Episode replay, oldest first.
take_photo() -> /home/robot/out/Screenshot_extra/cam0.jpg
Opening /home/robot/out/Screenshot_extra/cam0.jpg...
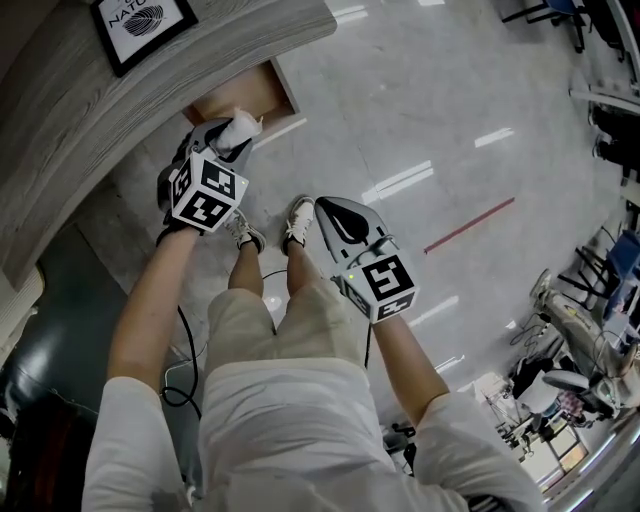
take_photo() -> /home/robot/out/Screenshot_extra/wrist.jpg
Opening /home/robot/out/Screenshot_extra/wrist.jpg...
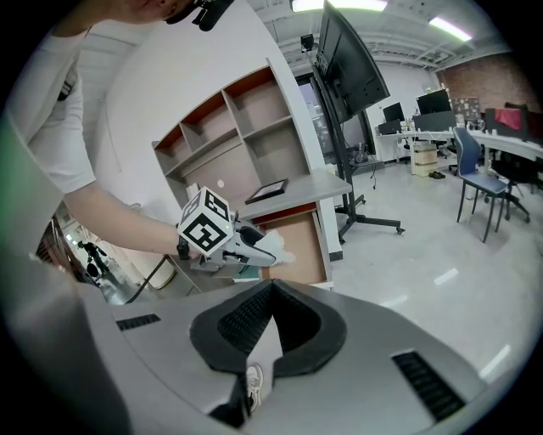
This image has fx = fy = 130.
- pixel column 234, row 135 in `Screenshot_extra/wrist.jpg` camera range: 24.5 in
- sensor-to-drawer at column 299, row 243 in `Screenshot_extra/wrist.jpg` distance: 15.6 in
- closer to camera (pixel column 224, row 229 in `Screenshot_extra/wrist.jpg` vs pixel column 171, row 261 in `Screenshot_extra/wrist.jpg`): pixel column 224, row 229 in `Screenshot_extra/wrist.jpg`
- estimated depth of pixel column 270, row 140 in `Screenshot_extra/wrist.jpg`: 24.9 in
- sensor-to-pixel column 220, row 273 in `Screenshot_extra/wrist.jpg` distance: 32.5 in
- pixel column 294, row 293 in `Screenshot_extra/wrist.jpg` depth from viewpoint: 3.2 in
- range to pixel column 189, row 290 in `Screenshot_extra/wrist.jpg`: 29.9 in
